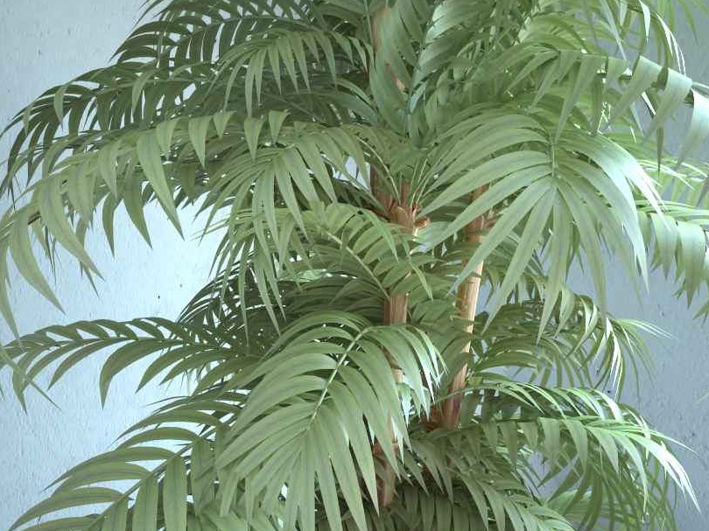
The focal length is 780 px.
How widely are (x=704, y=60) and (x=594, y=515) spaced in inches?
34.8

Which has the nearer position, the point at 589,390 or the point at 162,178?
the point at 162,178

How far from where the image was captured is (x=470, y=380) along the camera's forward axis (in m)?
0.91

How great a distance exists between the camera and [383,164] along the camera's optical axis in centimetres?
78

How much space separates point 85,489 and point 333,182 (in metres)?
0.38

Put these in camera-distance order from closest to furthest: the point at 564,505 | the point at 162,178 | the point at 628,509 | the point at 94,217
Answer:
the point at 162,178, the point at 564,505, the point at 94,217, the point at 628,509

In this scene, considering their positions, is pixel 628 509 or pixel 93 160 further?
pixel 628 509

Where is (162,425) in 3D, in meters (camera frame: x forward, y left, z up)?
(1.86, 0.47, -0.39)

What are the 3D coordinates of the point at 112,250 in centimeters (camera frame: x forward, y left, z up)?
(63, 20, 1)

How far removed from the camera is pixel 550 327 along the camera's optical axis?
106 cm

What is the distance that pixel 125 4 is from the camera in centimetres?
175

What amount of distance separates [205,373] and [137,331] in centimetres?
21

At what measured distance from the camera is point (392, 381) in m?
0.67

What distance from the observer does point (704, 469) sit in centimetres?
209

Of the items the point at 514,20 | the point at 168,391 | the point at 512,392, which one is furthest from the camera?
the point at 168,391

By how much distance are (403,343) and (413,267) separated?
2.8 inches

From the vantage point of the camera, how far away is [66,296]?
1.71m

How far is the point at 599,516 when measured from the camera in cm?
102

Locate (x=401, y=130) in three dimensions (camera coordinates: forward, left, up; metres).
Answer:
(0.83, -0.05, 0.14)

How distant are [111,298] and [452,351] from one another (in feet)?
3.70

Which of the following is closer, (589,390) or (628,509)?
(589,390)

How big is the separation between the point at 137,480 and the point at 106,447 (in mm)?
120

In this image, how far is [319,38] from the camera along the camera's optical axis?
781 millimetres
